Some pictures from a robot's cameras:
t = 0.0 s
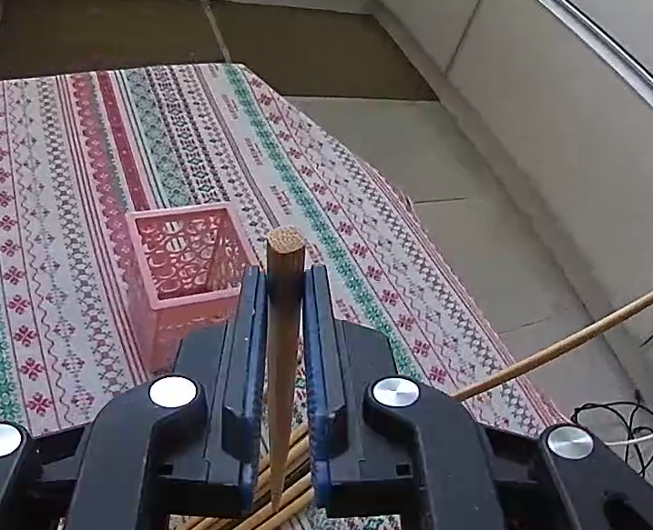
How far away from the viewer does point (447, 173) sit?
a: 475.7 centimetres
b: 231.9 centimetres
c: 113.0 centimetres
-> c
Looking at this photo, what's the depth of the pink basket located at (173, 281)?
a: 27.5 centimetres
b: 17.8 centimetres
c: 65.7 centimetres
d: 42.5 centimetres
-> d
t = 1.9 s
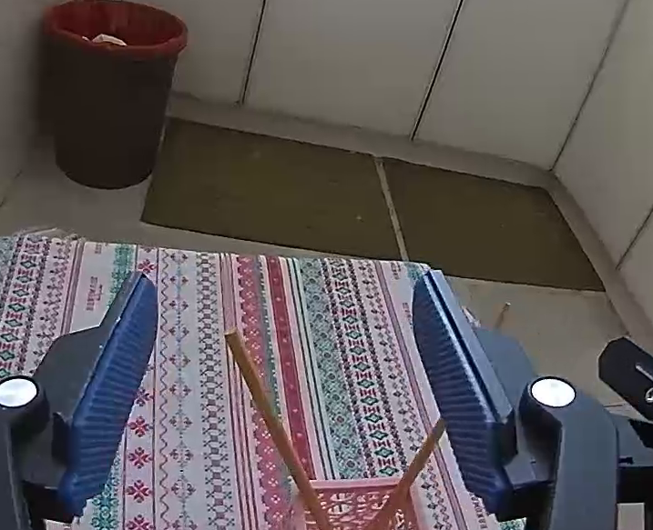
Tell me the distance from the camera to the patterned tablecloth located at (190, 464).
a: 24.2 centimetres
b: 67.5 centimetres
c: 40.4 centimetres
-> c
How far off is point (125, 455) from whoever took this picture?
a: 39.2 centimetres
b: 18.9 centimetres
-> a
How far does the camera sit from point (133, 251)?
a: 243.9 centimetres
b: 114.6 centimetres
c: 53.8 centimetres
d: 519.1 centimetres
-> c
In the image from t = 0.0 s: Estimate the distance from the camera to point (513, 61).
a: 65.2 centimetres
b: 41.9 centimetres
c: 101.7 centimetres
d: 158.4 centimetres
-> c
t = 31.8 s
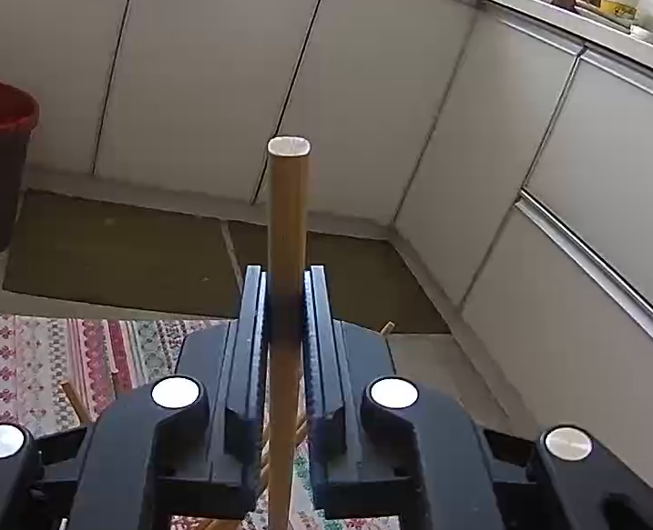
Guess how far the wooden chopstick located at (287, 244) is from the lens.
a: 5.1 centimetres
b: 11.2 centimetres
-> b
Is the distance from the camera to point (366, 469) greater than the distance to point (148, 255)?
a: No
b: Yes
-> a
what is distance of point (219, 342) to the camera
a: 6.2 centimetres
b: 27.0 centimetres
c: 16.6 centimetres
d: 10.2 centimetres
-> d
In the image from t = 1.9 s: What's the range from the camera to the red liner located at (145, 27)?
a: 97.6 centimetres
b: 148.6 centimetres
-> a
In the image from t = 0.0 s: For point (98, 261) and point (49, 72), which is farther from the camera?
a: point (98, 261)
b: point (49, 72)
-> b
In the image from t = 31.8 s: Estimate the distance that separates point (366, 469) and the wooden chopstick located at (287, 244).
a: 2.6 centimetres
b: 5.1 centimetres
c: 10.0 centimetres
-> b
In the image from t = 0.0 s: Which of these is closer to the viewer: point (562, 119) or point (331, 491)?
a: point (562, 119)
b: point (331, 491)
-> b
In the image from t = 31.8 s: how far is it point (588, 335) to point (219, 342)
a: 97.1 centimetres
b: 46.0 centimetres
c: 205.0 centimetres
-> a
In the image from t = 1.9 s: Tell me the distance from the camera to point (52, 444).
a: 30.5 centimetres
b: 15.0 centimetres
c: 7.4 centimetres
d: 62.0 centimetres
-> c
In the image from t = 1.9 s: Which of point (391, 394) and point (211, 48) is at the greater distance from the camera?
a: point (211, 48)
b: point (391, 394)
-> a
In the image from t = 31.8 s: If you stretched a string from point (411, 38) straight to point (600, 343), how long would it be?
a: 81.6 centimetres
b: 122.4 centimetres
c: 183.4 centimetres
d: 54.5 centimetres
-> a
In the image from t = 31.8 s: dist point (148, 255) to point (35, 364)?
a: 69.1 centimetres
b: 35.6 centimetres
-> a
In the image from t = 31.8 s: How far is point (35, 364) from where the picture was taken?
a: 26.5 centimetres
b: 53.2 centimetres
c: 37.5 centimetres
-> b
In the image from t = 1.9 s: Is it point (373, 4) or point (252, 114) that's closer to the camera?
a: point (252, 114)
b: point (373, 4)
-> b
